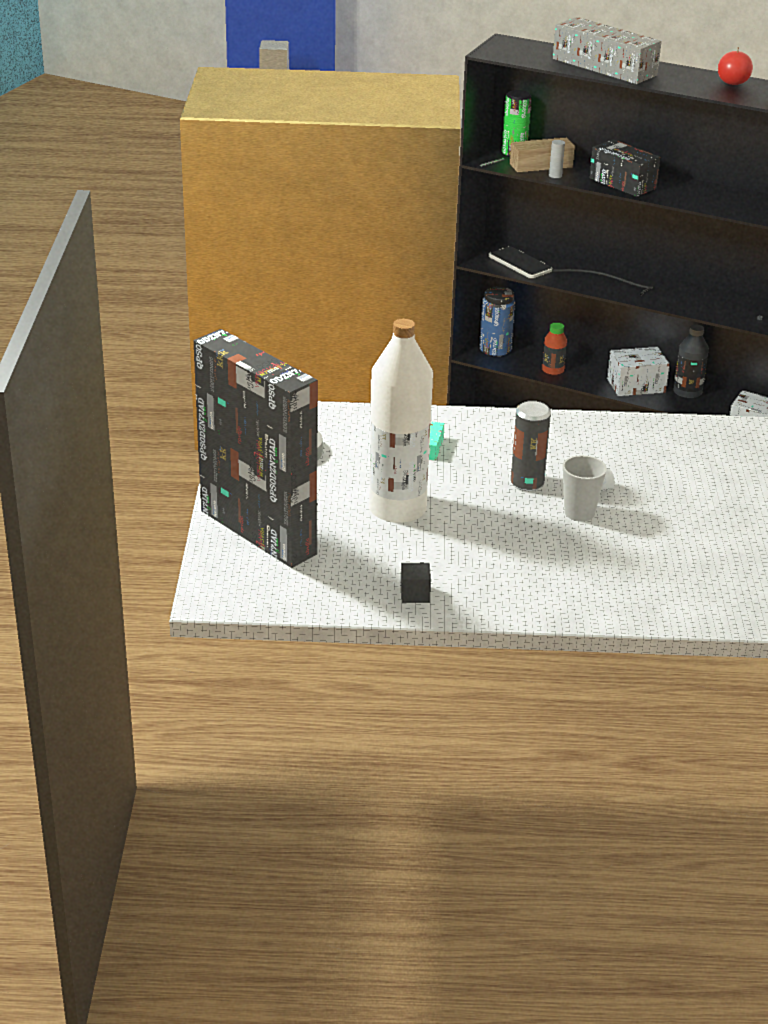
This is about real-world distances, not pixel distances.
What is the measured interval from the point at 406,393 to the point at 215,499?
13.06 inches

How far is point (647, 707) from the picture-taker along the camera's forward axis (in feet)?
11.679

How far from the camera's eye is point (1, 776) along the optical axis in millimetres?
3336

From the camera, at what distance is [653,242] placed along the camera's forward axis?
143.28 inches

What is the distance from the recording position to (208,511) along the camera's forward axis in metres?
2.506

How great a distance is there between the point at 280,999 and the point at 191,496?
159.2 cm

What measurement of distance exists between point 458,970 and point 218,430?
3.740ft

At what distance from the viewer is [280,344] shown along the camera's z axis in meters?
4.183

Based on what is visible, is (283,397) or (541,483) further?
(541,483)

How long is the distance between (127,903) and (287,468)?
1131 mm

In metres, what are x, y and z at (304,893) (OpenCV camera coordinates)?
(-0.147, 0.705, 3.098)

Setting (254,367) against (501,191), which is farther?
(501,191)

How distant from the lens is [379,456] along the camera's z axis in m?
2.459

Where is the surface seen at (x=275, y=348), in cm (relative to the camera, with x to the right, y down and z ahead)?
(-27.1, -40.8, 418.9)

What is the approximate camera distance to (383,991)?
2.914 m

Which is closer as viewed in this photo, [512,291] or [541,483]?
[541,483]

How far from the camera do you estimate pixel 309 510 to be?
238.0 cm
